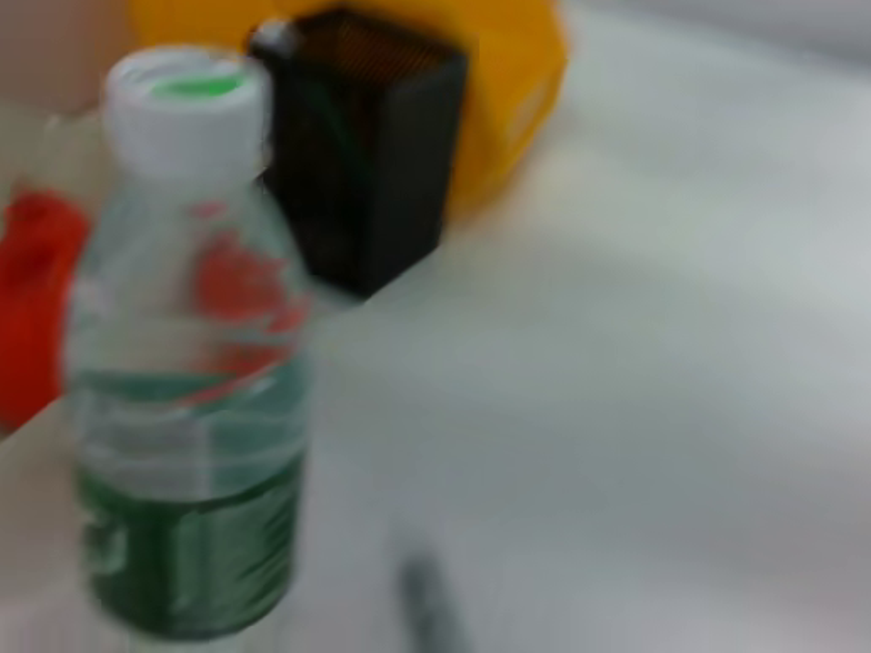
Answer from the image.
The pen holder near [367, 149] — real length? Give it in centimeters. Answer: 13.0 centimeters.
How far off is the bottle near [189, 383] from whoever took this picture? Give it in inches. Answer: 8.8 inches.
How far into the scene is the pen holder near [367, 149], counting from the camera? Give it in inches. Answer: 16.4 inches.
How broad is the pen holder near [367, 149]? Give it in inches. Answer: 3.4 inches.
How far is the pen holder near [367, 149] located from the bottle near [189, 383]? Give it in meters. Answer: 0.208 meters.
